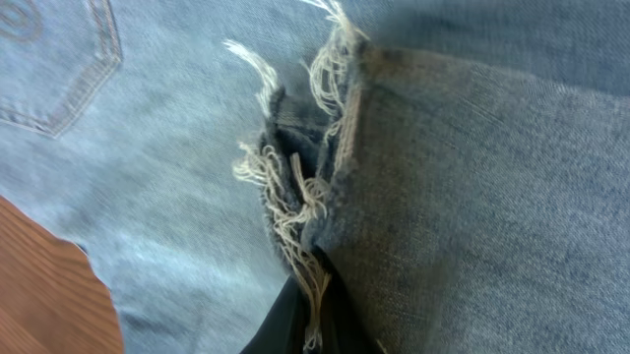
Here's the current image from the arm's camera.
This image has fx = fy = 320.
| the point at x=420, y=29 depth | 4.5in |
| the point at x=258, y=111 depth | 5.7in |
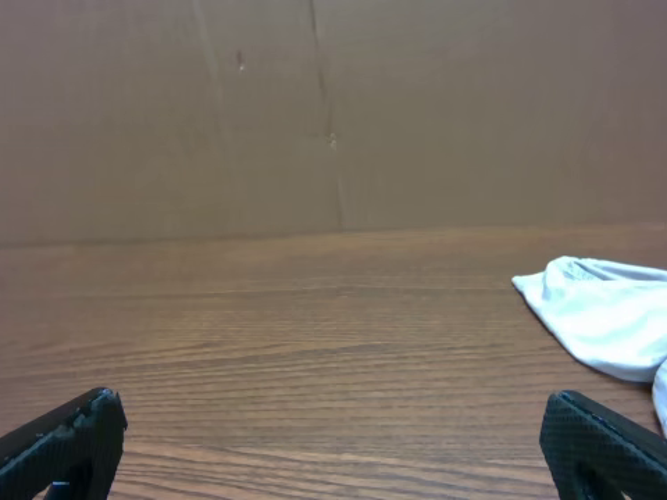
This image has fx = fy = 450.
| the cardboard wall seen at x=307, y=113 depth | 22.7in |
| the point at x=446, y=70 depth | 20.8in |
